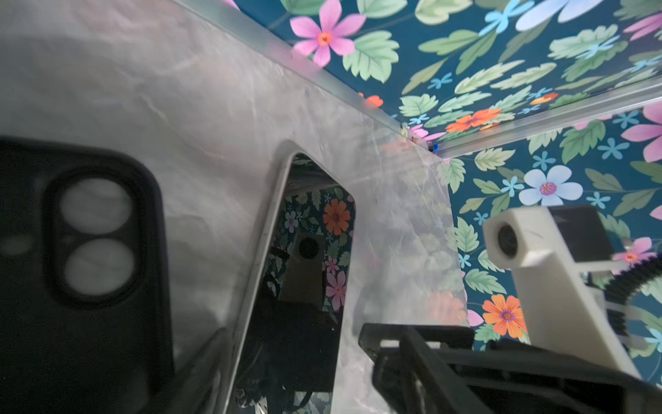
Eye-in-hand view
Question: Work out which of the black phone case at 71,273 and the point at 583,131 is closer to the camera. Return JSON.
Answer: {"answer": "black phone case at 71,273"}

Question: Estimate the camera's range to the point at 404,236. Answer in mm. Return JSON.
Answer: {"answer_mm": 280}

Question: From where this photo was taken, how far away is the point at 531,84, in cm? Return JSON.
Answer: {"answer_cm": 33.1}

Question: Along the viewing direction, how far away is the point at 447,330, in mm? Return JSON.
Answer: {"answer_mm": 145}

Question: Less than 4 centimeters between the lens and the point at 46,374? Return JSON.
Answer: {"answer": false}

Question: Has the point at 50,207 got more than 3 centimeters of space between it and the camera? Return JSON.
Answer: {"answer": true}

